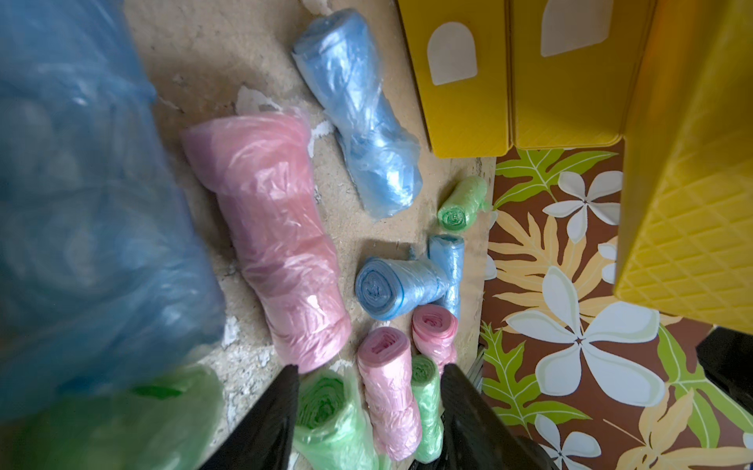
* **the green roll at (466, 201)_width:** 1.4 inches
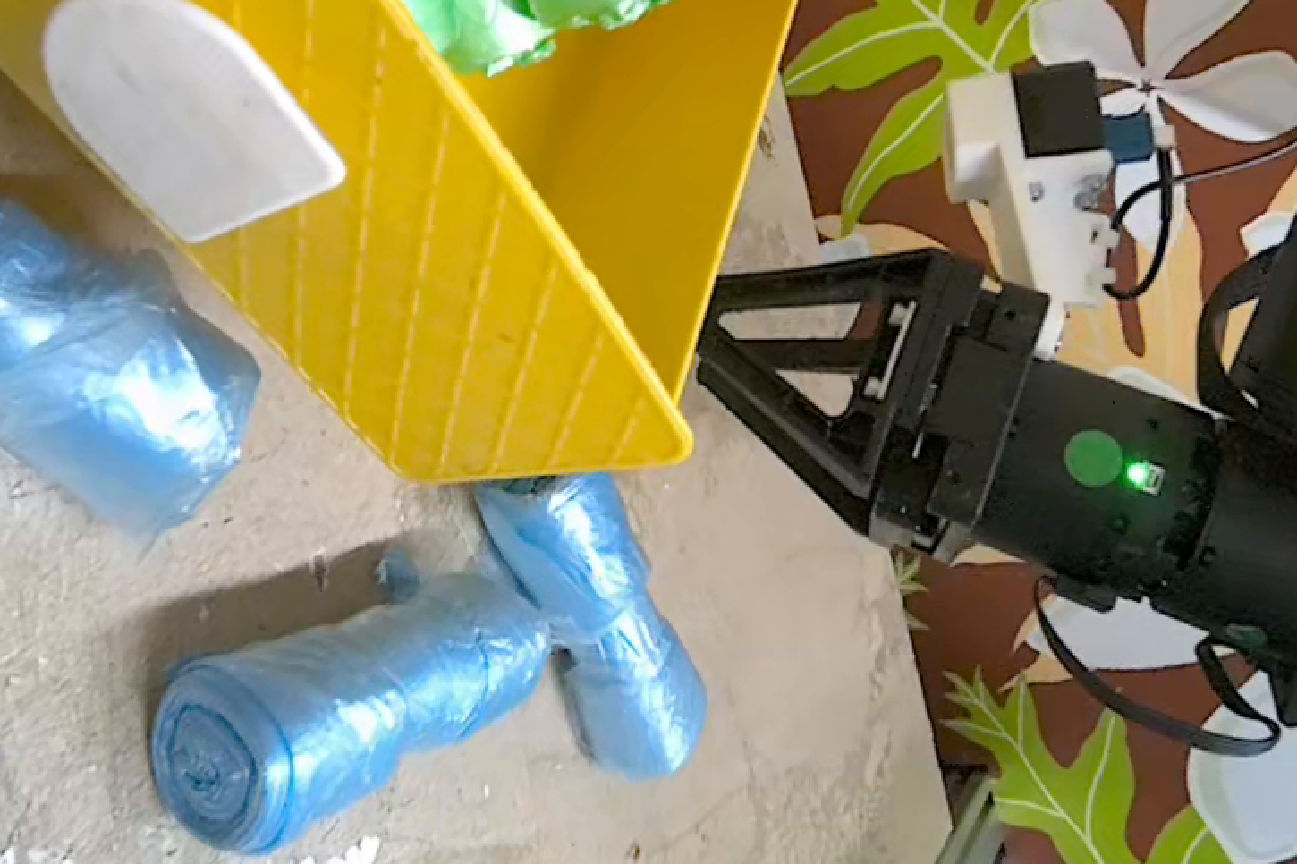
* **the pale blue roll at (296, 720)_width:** 1.4 inches
